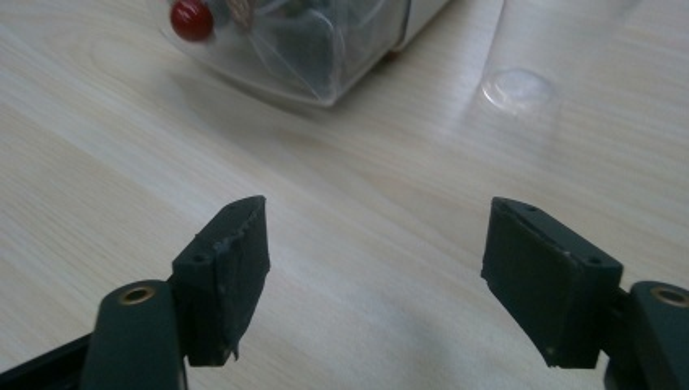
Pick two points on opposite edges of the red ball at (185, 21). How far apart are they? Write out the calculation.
Actual size ≈ 1.6 cm
Opposite edges: (171, 21), (212, 21)
Size in pixels = 212 − 171 = 41 px
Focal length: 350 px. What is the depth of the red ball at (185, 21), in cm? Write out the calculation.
Depth = focal length × actual size ÷ size in pixels = 350 × 1.6 ÷ 41 = 13.7 cm
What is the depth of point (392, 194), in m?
0.17
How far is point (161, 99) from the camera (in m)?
0.20
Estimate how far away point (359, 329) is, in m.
0.13
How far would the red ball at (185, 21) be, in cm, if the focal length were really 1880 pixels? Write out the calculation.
Depth = focal length × actual size ÷ size in pixels = 1880 × 1.6 ÷ 41 = 73.4 cm
